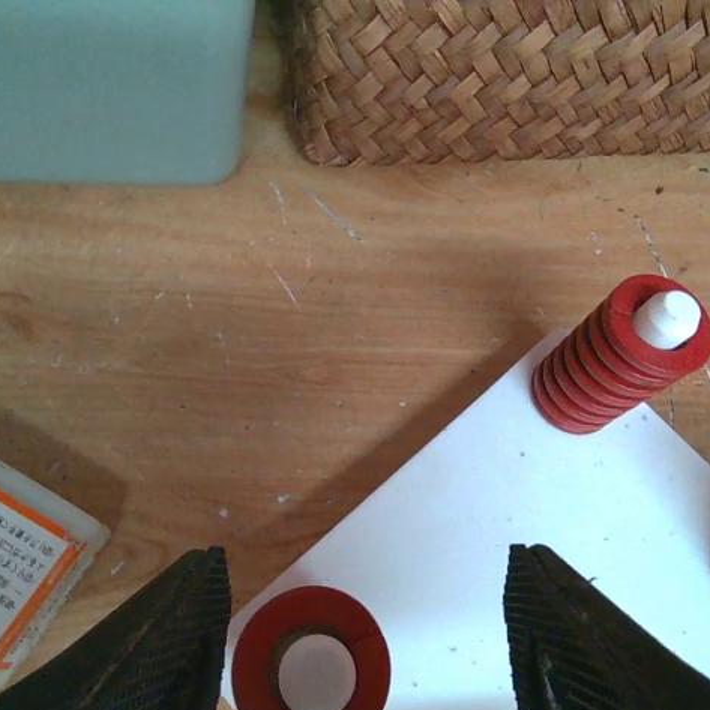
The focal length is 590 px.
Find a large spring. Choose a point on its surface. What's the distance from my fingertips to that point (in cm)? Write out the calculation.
Where the fingertips would meet: at (365, 573), depth ≈ 9.5 cm
Large spring: at (308, 674), depth ≈ 10.2 cm
Ahead = object depth − fingertip depth = 10.2 − 9.5 = 0.7 cm
Right of the fingertips ≈ -1.0 cm
Down from the fingertips ≈ 2.0 cm
Straight-line distance = √(ahead² + right² + down²) = √(0.7² + (-1.0)² + 2.0²) = 2.3 cm
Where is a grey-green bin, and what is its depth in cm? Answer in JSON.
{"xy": [50, 83], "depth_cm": 16.5}
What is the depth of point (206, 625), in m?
0.085
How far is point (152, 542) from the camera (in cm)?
17.4
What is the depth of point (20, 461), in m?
0.177
